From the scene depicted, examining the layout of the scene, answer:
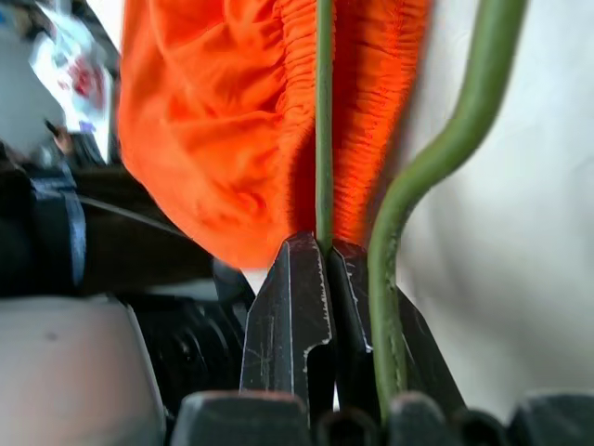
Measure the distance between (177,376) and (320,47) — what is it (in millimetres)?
312

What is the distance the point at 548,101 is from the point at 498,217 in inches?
1.21

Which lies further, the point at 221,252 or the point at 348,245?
the point at 221,252

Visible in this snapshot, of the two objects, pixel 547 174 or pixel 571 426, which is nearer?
pixel 571 426

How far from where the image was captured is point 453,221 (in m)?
0.109

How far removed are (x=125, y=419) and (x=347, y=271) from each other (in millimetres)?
269

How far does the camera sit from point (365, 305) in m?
0.062

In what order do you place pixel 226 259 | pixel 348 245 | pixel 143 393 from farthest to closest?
1. pixel 143 393
2. pixel 226 259
3. pixel 348 245

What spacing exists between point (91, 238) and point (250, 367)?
0.703m

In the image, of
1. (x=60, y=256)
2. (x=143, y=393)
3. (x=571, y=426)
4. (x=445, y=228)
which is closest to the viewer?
(x=571, y=426)

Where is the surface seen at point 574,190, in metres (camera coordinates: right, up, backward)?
(0.067, 0.007, -0.086)

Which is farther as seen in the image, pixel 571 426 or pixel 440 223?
pixel 440 223

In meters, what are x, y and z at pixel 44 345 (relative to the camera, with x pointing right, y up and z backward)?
(-0.182, -0.092, -0.269)

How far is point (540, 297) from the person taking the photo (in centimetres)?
9.5

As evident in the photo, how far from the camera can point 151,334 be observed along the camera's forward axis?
331 millimetres

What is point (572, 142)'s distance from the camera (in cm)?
8.5

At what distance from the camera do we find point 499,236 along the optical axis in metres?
0.100

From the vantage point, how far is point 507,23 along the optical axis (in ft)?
0.156

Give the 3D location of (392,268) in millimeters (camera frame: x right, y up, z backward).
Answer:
(16, -8, -59)

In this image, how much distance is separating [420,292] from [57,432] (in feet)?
0.832

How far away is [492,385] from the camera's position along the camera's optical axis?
0.106m

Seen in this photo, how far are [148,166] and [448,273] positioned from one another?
0.730ft

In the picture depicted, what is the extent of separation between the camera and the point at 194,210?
0.180m
